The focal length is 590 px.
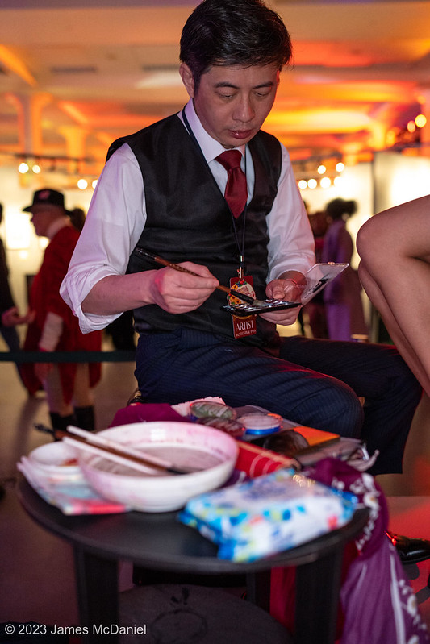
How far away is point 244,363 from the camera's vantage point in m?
1.40

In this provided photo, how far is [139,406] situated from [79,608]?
1.10ft

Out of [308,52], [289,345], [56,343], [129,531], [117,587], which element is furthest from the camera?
[308,52]

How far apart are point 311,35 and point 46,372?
4.10 m

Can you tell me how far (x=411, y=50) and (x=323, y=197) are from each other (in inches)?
106

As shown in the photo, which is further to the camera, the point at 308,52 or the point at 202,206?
the point at 308,52

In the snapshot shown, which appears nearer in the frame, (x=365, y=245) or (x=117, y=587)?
(x=117, y=587)

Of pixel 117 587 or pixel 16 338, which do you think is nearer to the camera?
pixel 117 587

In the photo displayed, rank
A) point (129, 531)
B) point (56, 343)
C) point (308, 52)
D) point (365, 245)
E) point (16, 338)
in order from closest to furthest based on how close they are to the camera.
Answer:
point (129, 531)
point (365, 245)
point (56, 343)
point (16, 338)
point (308, 52)

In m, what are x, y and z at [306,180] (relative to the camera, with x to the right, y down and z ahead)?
(1.30, -2.01, 8.43)

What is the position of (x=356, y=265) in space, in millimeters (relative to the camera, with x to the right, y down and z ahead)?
(1759, -703, 7379)

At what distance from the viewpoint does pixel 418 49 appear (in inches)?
254

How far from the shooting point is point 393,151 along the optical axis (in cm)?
627

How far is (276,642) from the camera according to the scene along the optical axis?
39.5 inches

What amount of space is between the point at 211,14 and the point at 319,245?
4007mm

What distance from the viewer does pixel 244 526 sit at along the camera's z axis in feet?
2.13

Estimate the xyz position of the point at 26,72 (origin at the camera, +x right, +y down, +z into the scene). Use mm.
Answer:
(-2249, -2970, 7059)

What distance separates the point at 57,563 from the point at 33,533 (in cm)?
26

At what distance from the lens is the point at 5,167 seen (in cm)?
743

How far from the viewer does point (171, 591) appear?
3.80ft

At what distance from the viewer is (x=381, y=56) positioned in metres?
6.60

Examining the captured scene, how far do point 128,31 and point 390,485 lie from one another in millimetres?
4511

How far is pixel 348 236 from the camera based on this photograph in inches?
203
